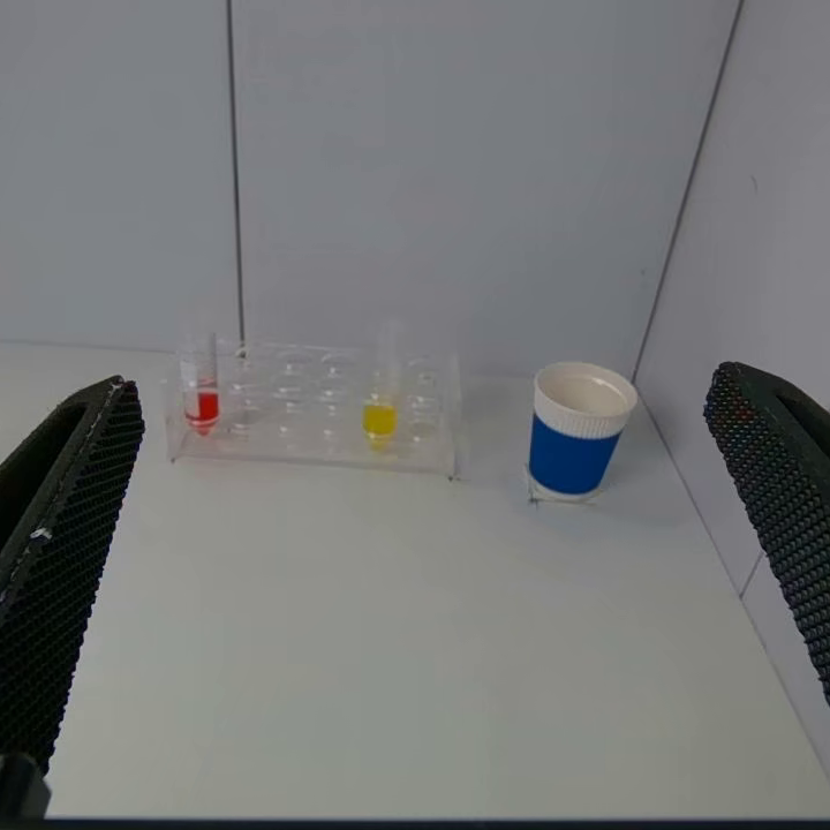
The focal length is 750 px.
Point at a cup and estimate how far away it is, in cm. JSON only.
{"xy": [583, 393], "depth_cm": 58.5}
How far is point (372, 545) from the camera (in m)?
0.540
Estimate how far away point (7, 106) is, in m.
0.637
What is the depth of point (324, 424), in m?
0.632
